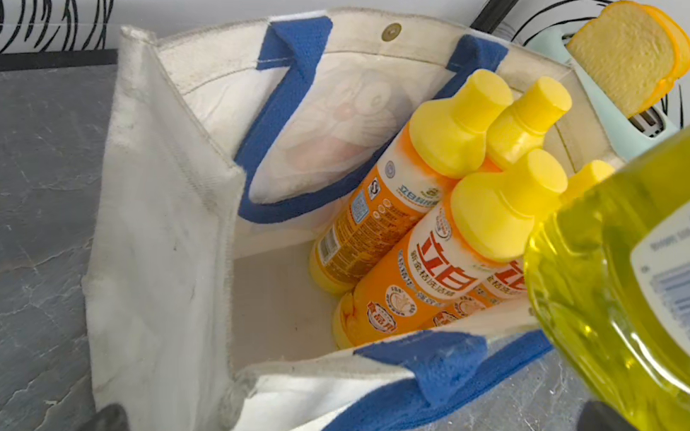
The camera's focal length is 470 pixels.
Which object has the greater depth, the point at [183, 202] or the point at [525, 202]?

The point at [525, 202]

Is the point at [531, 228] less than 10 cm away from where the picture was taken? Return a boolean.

False

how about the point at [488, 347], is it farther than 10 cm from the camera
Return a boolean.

True

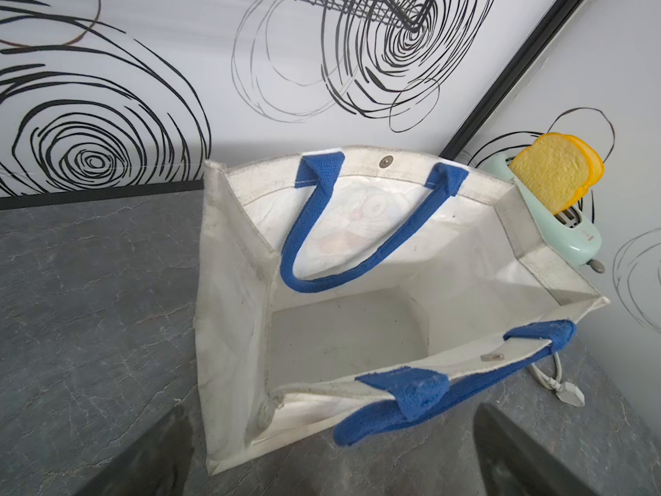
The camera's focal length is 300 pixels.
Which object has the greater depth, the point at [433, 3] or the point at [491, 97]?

The point at [491, 97]

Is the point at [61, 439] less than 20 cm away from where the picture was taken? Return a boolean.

False

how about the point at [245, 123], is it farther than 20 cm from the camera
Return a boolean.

True

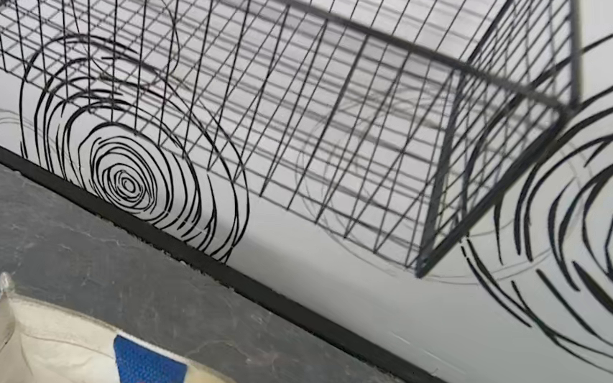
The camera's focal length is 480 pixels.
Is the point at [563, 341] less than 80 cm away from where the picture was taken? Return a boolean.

True

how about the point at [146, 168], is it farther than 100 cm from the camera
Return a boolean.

False

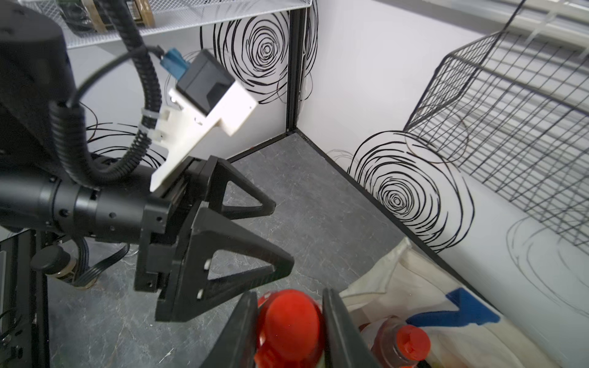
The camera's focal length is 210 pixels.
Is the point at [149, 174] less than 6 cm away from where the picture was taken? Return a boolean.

False

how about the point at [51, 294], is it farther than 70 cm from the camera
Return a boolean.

False

